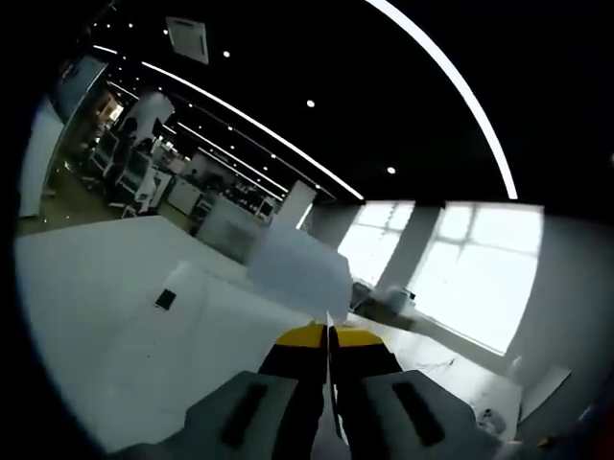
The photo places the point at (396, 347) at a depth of 3.0 ft.
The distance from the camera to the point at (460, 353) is 5.4 ft.
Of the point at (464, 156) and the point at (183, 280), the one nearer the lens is the point at (183, 280).
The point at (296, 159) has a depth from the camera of 17.2 ft.
